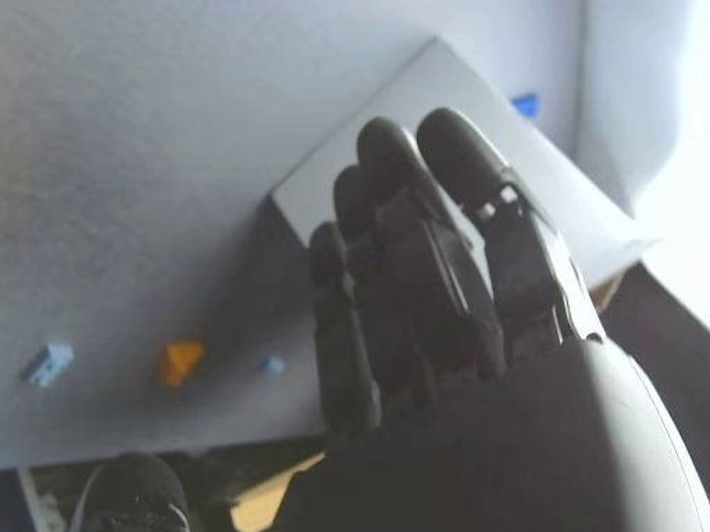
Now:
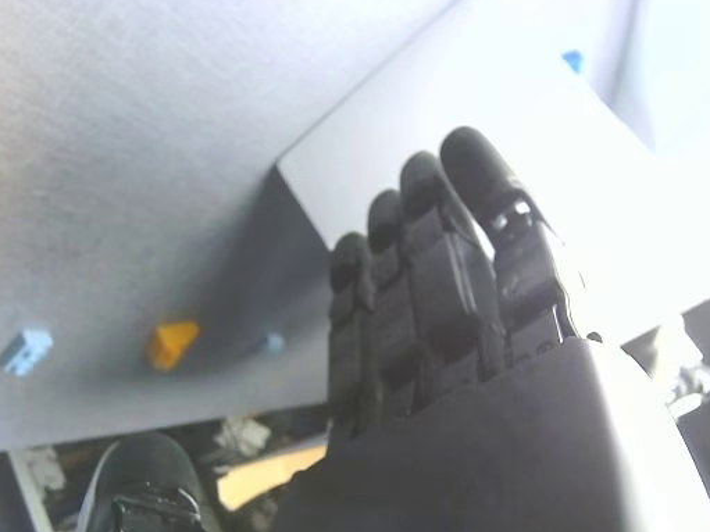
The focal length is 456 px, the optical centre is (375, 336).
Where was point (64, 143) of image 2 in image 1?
[89, 176]
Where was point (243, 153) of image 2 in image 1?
[241, 184]
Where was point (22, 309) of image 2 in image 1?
[48, 322]
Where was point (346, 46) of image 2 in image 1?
[325, 93]
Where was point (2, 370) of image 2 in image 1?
[26, 381]
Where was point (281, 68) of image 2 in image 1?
[270, 112]
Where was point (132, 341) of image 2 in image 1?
[144, 358]
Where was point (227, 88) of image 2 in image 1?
[225, 129]
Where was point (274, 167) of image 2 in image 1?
[269, 197]
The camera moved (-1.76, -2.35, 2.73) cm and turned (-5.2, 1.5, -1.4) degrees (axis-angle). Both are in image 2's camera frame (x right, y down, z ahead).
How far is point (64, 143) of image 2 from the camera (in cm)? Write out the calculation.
Same point in image 1: (89, 176)
Lens distortion: small
Corrected for the turn = (89, 176) rotated by (5.2, -1.5, 1.4) degrees = (65, 117)
Parallax in y = 117 - 143 = -26 px
Pixels from centre = 117 - 336 = -219 px
Depth = (focal length × move down - pixels from centre × move ahead) / parallax = (456 × (-2.35) - (-219) × 2.73) / (-26) = (-1071.6 - (-597.87)) / (-26) = -473.73 / (-26) = 18.2 cm
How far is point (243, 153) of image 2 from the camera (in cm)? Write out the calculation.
Same point in image 1: (241, 184)
Lens distortion: small
Corrected for the turn = (241, 184) rotated by (5.2, -1.5, 1.4) degrees = (227, 131)
Parallax in y = 131 - 153 = -22 px
Pixels from centre = 131 - 336 = -205 px
Depth = (focal length × move down - pixels from centre × move ahead) / parallax = (456 × (-2.35) - (-205) × 2.73) / (-22) = (-1071.6 - (-559.65)) / (-22) = -511.95 / (-22) = 23.3 cm
